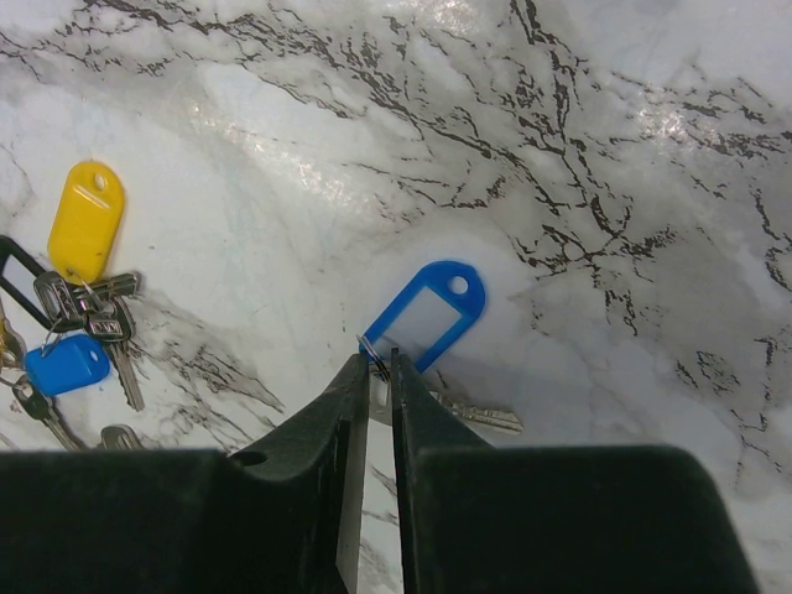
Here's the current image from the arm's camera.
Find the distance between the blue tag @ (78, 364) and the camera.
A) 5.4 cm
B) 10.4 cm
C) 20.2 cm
C)

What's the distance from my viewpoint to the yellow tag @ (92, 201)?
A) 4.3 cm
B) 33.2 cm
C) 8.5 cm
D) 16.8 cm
D)

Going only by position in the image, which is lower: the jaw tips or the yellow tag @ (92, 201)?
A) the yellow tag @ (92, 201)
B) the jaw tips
B)

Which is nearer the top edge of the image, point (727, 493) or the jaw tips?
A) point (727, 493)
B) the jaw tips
B)

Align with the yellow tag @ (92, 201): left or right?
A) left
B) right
A)

